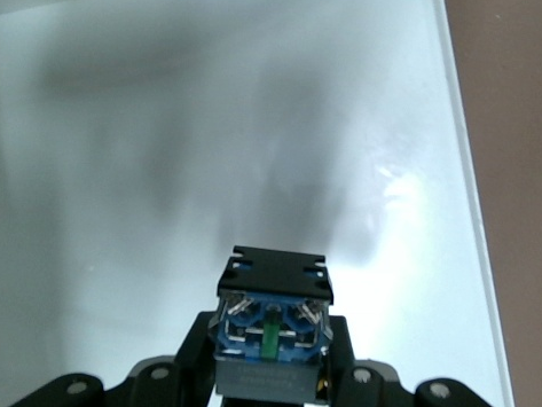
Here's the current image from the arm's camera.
[request] please estimate depth for the white drawer floor seen at 164,166
[reply] roughly 9.1 inches
[request] please estimate depth for the button seen at 274,343
[reply] roughly 5.3 inches
[request] please estimate depth for the spot at pixel 99,156
[reply] roughly 9.2 inches
[request] please estimate depth for the spot at pixel 472,148
[reply] roughly 9.1 inches
[request] please estimate depth for the spot at pixel 485,373
[reply] roughly 9.5 inches
